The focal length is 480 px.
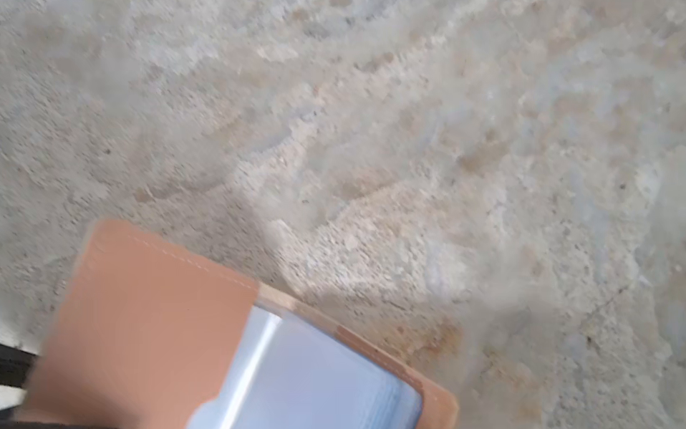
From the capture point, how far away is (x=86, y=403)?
0.446 ft

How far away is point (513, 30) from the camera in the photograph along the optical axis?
0.614 feet

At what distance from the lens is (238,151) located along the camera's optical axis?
0.201 meters

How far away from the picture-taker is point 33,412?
131 millimetres

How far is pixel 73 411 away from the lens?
0.442 ft

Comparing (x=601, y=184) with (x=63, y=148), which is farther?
(x=63, y=148)

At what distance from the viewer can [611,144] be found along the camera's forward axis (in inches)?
6.72

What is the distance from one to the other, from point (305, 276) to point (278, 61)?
3.25 inches

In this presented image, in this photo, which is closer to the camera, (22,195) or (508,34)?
(508,34)

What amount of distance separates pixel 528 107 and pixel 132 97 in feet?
0.532

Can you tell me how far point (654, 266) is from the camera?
0.159 meters

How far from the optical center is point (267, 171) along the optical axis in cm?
19.6

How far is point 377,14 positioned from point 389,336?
0.377ft

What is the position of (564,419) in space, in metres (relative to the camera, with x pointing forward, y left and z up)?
(0.152, -0.071, -0.063)

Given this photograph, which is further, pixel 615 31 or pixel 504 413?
pixel 615 31

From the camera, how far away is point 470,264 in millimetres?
170

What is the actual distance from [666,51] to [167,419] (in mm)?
197

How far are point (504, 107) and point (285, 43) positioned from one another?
0.291ft

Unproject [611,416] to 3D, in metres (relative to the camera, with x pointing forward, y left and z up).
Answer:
(0.150, -0.084, -0.060)

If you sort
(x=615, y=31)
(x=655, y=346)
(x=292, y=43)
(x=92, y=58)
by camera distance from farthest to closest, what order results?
(x=92, y=58), (x=292, y=43), (x=615, y=31), (x=655, y=346)

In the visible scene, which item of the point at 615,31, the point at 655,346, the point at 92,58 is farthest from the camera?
the point at 92,58

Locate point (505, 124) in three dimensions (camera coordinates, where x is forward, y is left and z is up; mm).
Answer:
(180, -55, 27)

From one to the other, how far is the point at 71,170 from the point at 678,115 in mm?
235
